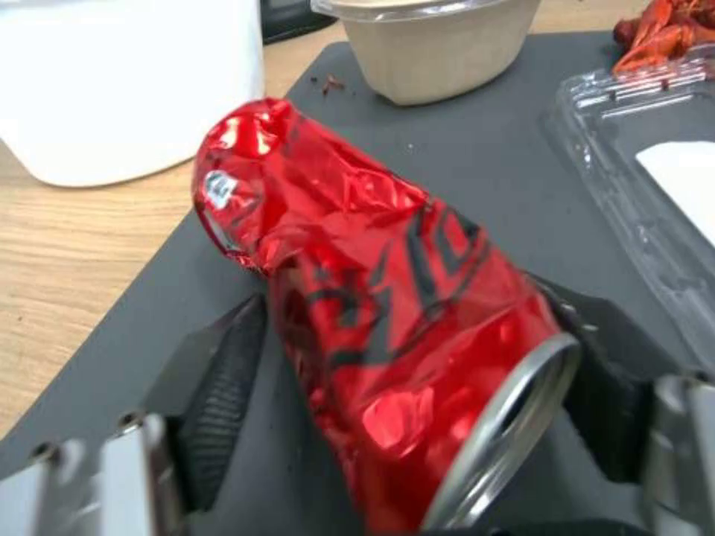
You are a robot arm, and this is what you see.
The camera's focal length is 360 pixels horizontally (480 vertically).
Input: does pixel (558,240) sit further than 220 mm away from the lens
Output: Nope.
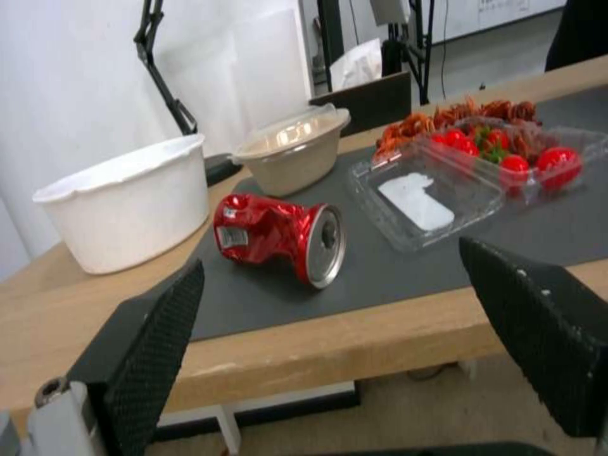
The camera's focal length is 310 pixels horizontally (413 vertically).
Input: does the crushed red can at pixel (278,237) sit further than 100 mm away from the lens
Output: Yep.
